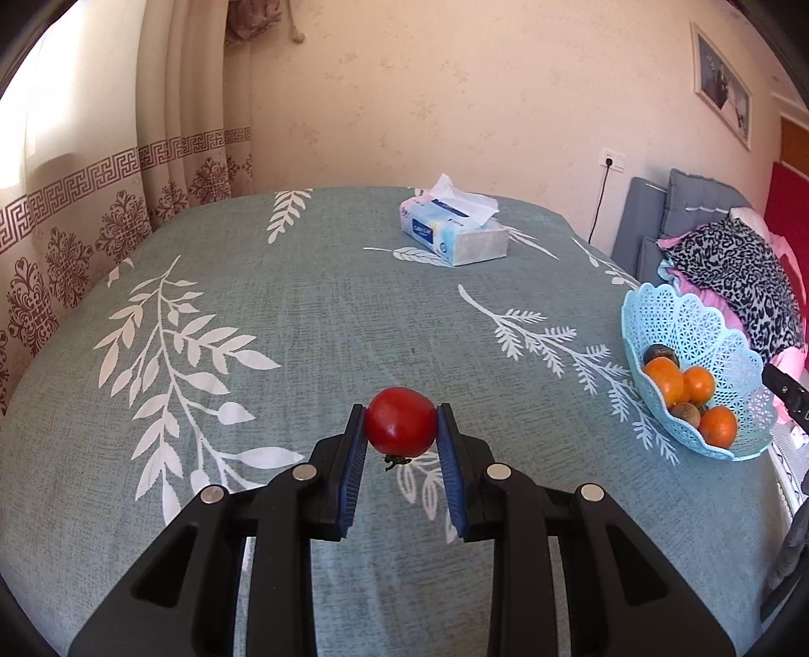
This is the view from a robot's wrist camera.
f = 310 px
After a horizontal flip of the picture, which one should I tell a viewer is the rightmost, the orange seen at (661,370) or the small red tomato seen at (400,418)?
the small red tomato
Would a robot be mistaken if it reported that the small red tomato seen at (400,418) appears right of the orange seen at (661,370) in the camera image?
yes
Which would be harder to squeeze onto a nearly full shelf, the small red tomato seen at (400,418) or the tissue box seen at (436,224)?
the tissue box
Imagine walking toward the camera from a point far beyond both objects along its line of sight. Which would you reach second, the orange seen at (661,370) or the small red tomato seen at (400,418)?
the small red tomato
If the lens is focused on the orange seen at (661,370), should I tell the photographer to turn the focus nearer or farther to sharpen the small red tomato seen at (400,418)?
nearer
